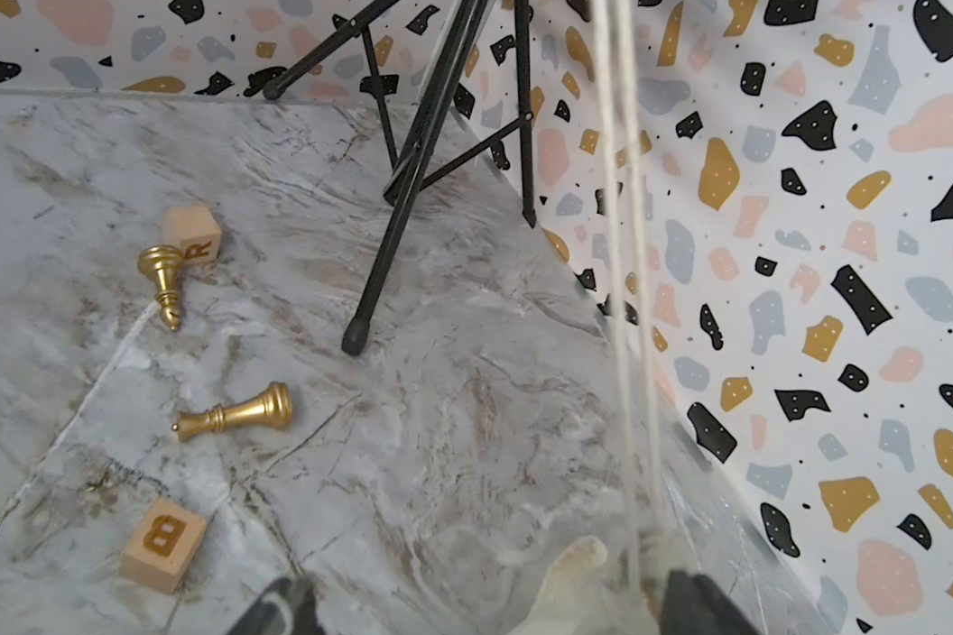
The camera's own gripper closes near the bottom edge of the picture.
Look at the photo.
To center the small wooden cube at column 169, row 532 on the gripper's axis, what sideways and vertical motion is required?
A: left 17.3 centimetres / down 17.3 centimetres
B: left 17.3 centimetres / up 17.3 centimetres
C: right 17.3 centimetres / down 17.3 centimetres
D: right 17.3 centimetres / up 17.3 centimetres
A
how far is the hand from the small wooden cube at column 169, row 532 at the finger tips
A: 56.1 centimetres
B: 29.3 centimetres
B
